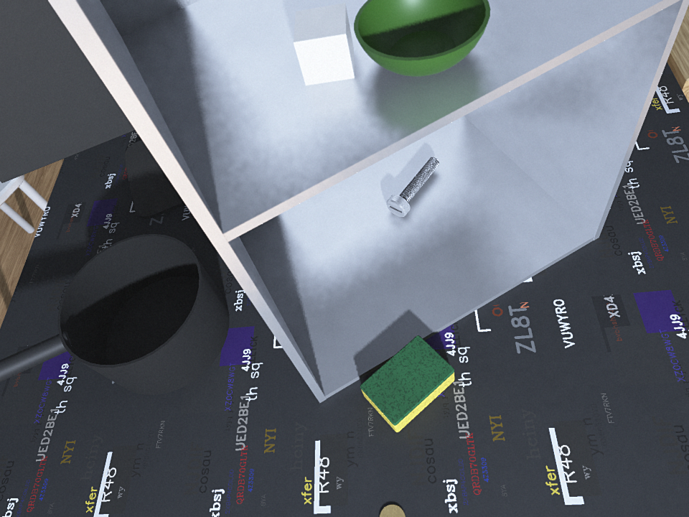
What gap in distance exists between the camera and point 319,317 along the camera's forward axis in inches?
25.33

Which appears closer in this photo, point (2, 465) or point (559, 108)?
point (559, 108)

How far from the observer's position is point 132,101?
243 millimetres

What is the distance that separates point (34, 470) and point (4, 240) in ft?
5.800

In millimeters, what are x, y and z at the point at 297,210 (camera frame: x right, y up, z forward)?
(-65, 67, 740)

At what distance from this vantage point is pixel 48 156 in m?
0.742

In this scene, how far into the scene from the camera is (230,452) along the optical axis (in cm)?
58.2

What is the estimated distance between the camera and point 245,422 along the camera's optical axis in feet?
1.960

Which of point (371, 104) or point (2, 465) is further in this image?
point (2, 465)

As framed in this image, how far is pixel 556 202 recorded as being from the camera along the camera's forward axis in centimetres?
67.3

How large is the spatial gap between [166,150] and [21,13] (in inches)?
18.86

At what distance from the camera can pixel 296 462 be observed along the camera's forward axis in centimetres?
56.4

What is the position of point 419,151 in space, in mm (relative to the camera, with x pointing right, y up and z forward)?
(106, 152, 759)

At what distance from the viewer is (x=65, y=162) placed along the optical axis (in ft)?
2.938

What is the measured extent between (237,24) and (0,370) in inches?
17.04

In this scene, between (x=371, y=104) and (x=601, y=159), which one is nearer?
(x=371, y=104)

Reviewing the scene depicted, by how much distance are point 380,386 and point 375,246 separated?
19.4 centimetres
